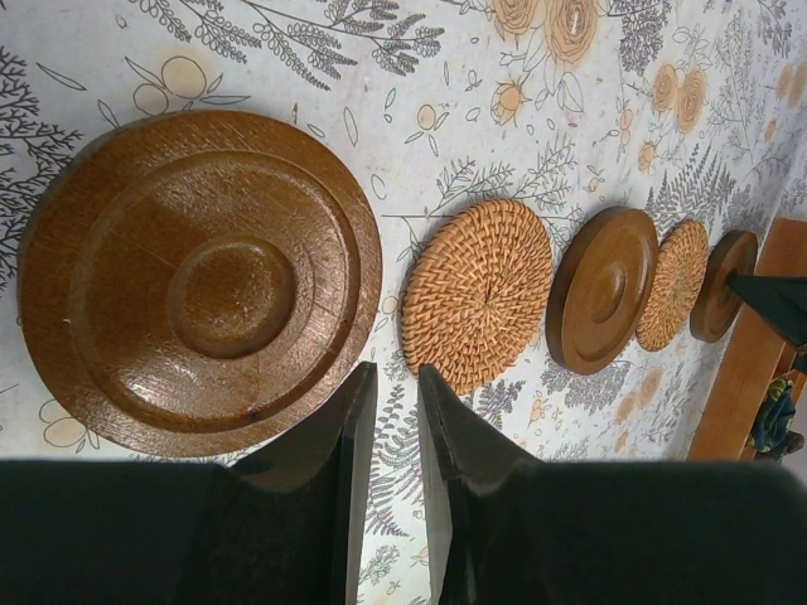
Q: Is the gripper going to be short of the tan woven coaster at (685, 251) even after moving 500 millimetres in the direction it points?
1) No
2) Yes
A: 1) No
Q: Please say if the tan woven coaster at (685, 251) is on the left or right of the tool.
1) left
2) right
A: 2) right
